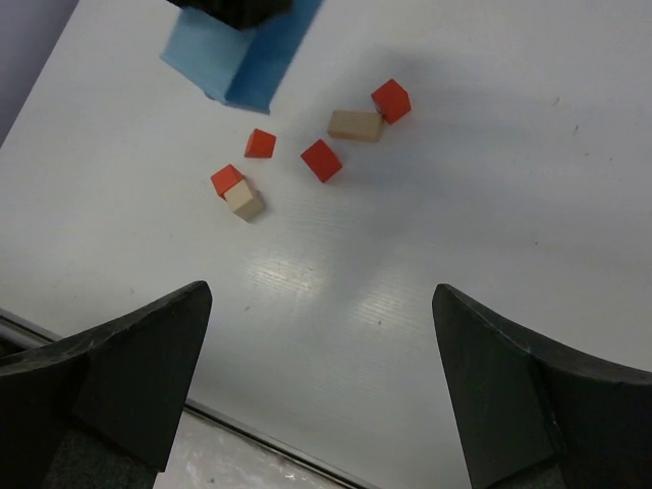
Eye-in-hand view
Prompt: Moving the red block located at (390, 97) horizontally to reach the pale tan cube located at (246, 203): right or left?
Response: left

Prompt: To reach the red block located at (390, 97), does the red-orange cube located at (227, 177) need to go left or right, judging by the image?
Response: right

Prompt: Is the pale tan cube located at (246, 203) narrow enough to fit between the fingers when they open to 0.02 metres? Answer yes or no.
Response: no

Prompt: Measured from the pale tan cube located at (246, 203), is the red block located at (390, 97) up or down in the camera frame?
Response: up

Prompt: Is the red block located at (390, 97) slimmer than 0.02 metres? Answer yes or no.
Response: no

